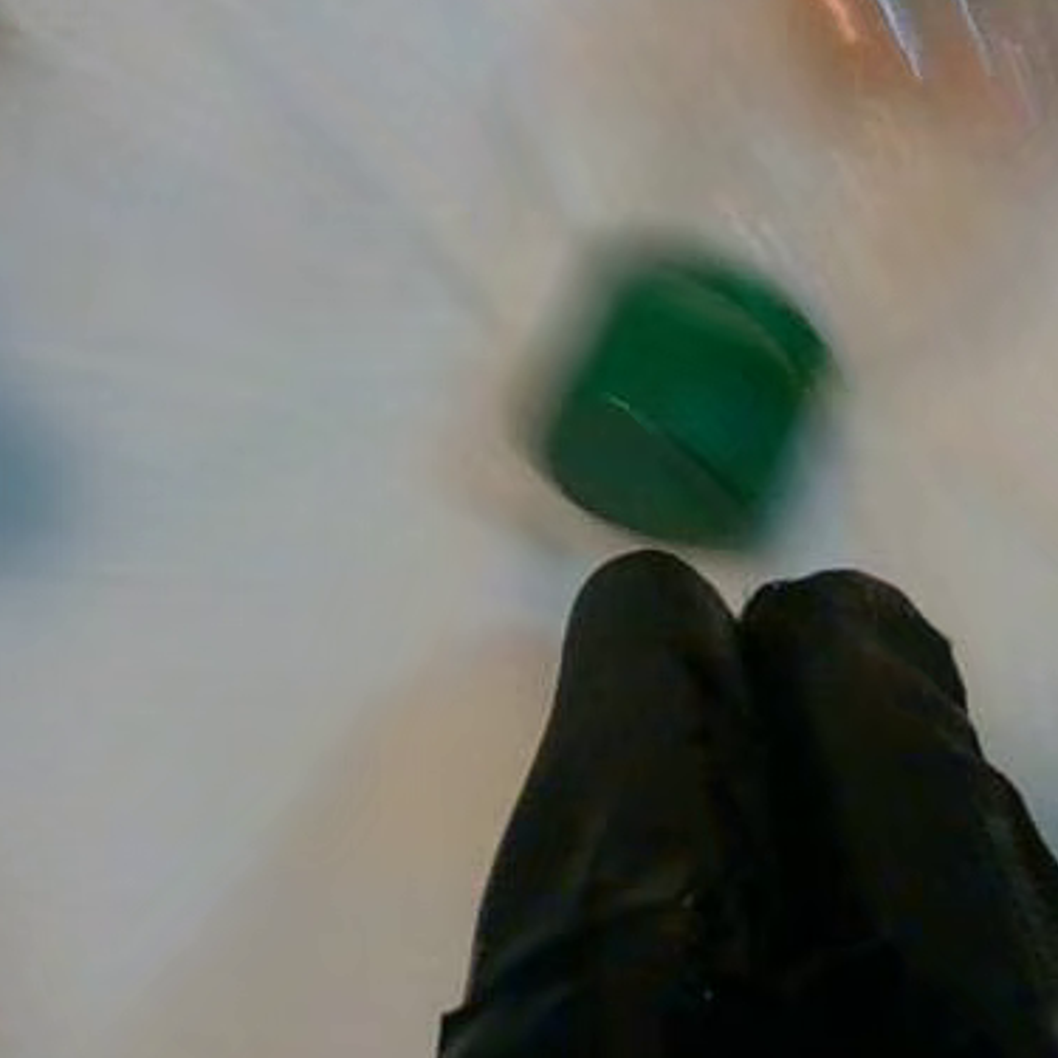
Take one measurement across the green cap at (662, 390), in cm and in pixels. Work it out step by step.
Actual size ≈ 2.6 cm
Opposite edges: (576, 349), (795, 453)
Size in pixels = √((795 - 576)² + (453 - 349)²) = 242 px
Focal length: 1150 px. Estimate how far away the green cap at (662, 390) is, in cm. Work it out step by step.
Distance from the camera = focal length · actual size / size in pixels = 1150 · 2.6 / 242 = 12.4 cm
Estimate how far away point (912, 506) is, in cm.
13.2
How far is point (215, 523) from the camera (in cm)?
13.1
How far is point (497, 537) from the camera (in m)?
0.130
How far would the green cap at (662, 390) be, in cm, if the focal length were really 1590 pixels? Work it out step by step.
Distance from the camera = focal length · actual size / size in pixels = 1590 · 2.6 / 242 = 17.1 cm
